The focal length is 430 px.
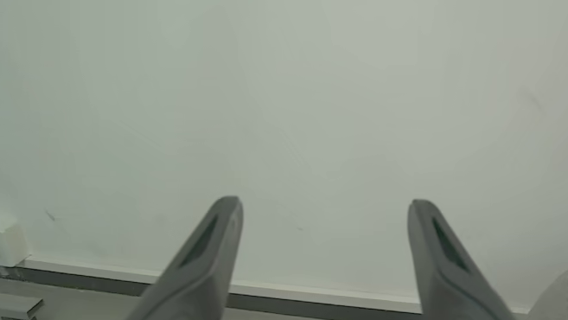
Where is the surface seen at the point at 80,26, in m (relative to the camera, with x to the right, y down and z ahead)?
(-0.327, -0.216, 0.731)

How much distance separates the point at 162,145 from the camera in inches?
30.24

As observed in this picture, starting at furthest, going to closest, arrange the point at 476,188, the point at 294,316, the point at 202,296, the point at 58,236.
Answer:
the point at 58,236, the point at 294,316, the point at 476,188, the point at 202,296

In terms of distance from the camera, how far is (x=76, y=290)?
38.45 inches

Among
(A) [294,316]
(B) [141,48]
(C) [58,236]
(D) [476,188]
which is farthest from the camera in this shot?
(C) [58,236]

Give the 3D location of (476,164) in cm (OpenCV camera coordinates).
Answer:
(28.6, 0.6, 60.3)

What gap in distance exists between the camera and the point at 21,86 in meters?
0.82

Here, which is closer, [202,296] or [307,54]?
[202,296]

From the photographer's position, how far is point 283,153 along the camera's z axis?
0.70 m

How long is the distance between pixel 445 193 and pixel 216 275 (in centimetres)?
60.9

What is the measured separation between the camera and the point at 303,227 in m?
0.74

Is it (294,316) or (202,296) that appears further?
(294,316)

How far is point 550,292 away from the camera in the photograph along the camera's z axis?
0.40 m

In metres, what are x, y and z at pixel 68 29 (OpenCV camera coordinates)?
(-0.351, -0.213, 0.742)

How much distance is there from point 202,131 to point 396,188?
13.20 inches

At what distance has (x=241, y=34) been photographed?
64.8cm

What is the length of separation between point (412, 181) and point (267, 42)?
0.30m

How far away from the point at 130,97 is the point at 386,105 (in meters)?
0.43

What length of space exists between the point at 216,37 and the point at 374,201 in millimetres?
354

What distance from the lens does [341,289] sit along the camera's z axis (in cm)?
76.5

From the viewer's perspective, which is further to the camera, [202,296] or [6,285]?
[6,285]

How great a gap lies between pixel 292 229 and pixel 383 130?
0.811 ft

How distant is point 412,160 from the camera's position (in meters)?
0.63
